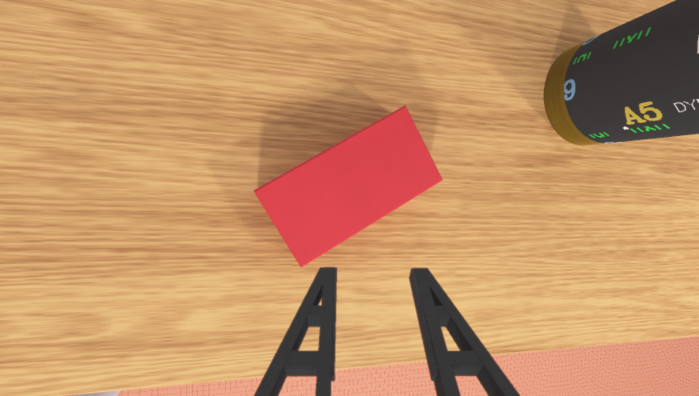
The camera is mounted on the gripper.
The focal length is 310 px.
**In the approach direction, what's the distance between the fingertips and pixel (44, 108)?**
3.3 inches along the approach axis.

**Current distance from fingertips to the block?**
approx 2.8 inches

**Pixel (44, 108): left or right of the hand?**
Left.

